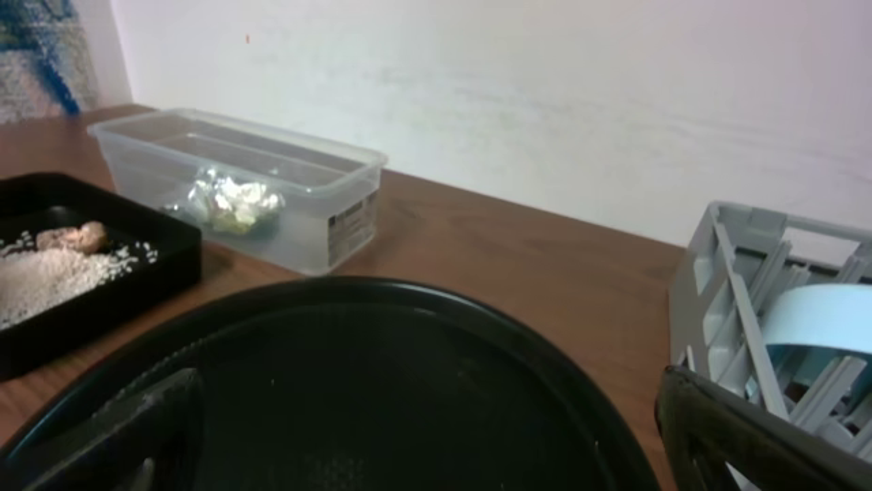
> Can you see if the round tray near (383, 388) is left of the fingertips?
Yep.
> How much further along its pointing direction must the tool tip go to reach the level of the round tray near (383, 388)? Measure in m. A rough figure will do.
Approximately 0.18 meters.
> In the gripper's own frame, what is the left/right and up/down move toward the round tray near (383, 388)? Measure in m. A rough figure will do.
Left by 0.04 meters, then down by 0.16 meters.
